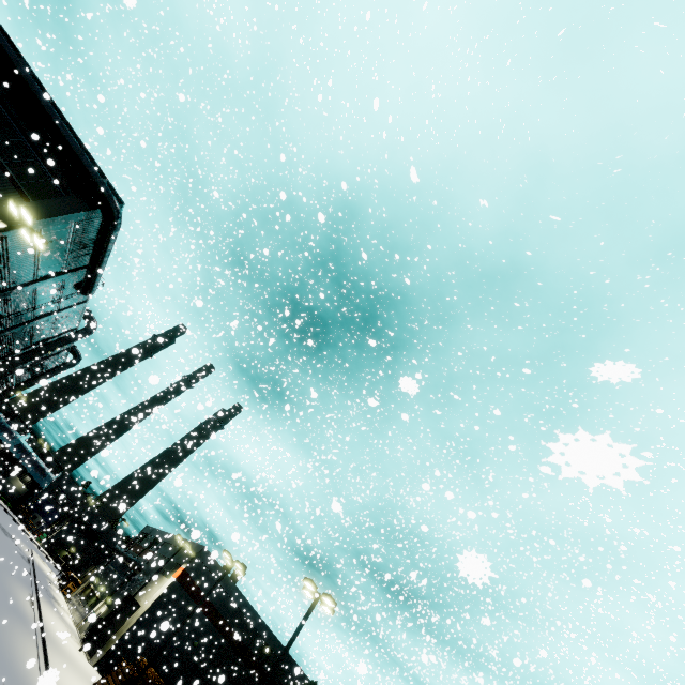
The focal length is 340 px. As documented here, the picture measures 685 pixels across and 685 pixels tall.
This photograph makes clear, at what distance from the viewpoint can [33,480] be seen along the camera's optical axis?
241 feet

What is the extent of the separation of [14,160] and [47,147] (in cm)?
184

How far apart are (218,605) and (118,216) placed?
3679 cm

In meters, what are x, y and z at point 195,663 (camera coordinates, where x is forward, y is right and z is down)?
(31.92, -13.72, 29.88)

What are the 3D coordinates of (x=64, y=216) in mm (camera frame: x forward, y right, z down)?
(18312, -14850, -6724)

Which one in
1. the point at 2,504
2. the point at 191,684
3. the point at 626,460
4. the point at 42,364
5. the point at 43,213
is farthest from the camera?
the point at 2,504

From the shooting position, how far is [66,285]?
26.5 m

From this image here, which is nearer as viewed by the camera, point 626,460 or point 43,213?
point 626,460

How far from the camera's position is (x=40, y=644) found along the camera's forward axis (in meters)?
20.9

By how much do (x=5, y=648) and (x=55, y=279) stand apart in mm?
20975

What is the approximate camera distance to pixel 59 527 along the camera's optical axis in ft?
235

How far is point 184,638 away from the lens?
1256 inches

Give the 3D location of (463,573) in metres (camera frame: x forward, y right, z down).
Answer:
(1.90, 0.67, 1.28)

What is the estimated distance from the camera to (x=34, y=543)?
61.3 metres

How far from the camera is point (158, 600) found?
31281 mm

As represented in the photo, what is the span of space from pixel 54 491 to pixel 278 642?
66856 millimetres

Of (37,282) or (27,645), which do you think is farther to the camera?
(37,282)

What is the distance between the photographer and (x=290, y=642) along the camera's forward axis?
1702cm

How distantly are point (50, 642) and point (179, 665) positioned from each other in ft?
45.6

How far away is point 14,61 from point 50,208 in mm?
7644

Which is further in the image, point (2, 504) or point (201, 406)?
point (2, 504)

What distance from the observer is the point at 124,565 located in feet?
140

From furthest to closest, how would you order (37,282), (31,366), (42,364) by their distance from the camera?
(42,364), (31,366), (37,282)
